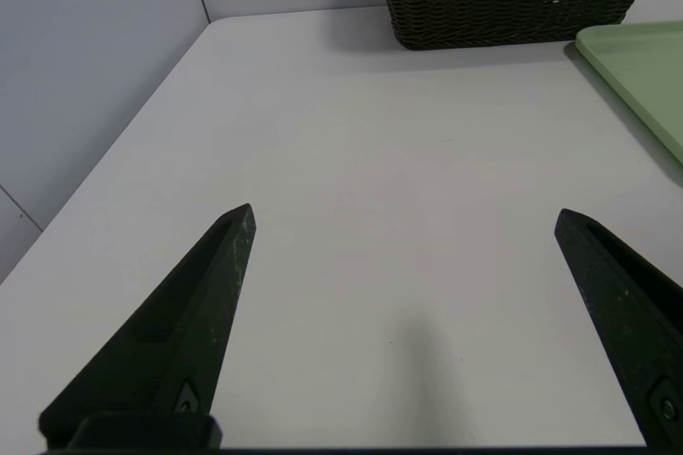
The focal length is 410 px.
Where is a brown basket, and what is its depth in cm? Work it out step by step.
Pixel: (434, 24)
Endpoints: (392, 24), (596, 24)
Size in pixels = 596 - 392 = 204 px
Physical size: about 21.0 cm
Distance from the camera = focal length * physical size / size in pixels = 410 * 21.0 / 204 = 42.2 cm
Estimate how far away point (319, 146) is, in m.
0.32
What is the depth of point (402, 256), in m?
0.23
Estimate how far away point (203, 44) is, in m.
0.50
